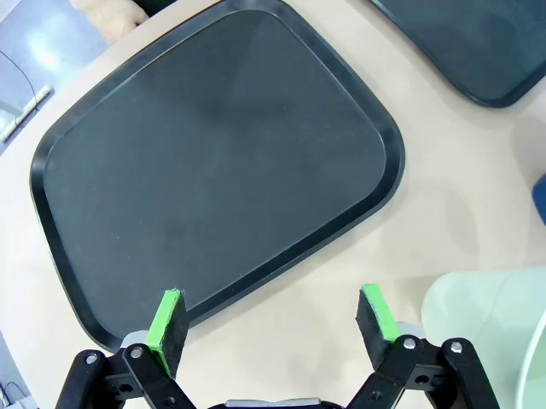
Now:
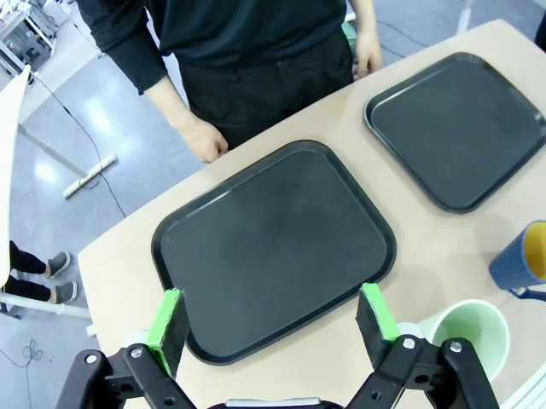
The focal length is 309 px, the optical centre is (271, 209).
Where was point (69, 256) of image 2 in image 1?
hidden
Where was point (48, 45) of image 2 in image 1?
out of view
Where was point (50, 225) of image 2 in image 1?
out of view
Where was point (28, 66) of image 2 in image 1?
out of view
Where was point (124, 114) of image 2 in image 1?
[60, 41]
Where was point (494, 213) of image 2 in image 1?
[531, 116]
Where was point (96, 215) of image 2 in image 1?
hidden
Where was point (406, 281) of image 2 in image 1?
[419, 209]
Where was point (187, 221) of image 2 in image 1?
[73, 132]
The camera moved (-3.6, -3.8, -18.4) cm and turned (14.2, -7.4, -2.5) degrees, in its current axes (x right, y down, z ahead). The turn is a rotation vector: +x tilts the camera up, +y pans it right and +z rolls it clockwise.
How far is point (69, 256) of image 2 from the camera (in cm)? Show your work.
In image 1: hidden, so can't triangulate
Estimated depth ≈ 161.8 cm
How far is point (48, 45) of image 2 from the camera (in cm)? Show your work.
In image 1: out of view, so can't triangulate
Estimated depth ≈ 284.6 cm
